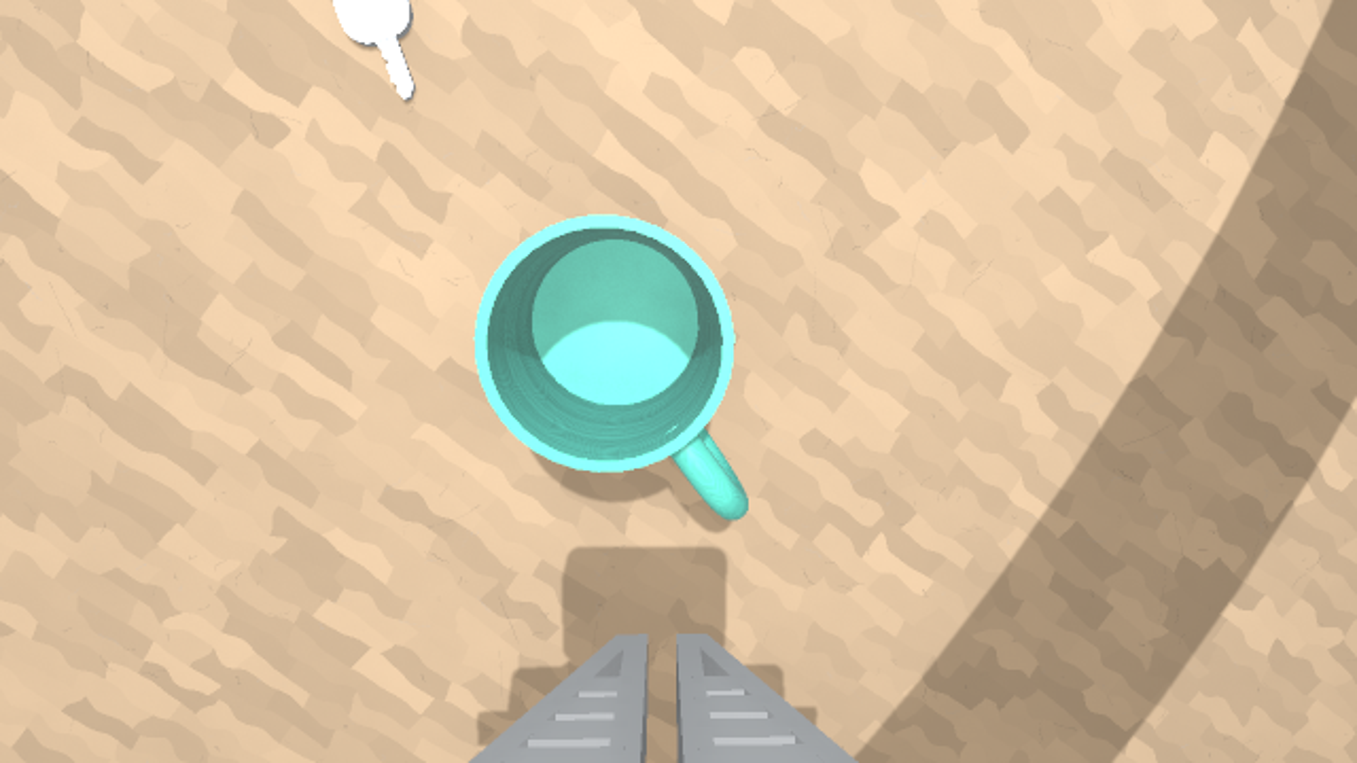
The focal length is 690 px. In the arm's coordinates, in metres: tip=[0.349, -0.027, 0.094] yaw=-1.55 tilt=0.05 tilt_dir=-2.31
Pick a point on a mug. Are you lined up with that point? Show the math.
Mug: pixel (611, 352)
Spot straight below the gripper: (647, 419)
Error right in the picture ~ -0.012 m
Error up in the picture ~ 0.026 m
Picture right, in the arm's axes = (cos(yaw), sin(yaw)) = (cos(-1.55), sin(-1.55)) = (0.021, -1.000)
Picture up, in the arm's axes = (-sin(yaw), cos(yaw)) = (1.000, 0.021)
Move = error right * picture right + error up * picture up = -0.012 * (0.021, -1.000) + 0.026 * (1.000, 0.021) = (0.026, 0.013) m
Goal = tip + move = (0.349, -0.027) + (0.026, 0.013) = (0.375, -0.014) m
Length of the move = sqrt(0.026**2 + 0.013**2) = 0.029 m
Lined up (within 0.02 m)? 0.029 >= 0.02, so no
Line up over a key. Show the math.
Key: pixel (380, 32)
Spot straight below the gripper: (647, 419)
Error right in the picture ~ -0.087 m
Error up in the picture ~ 0.132 m
Picture right, in the arm's axes = (cos(yaw), sin(yaw)) = (cos(-1.55), sin(-1.55)) = (0.021, -1.000)
Picture up, in the arm's axes = (-sin(yaw), cos(yaw)) = (1.000, 0.021)
Move = error right * picture right + error up * picture up = -0.087 * (0.021, -1.000) + 0.132 * (1.000, 0.021) = (0.130, 0.090) m
Goal = tip + move = (0.349, -0.027) + (0.130, 0.090) = (0.479, 0.063) m
Length of the move = sqrt(0.130**2 + 0.090**2) = 0.158 m
Lined up before the move (within 0.02 m)? 0.158 >= 0.02, so no
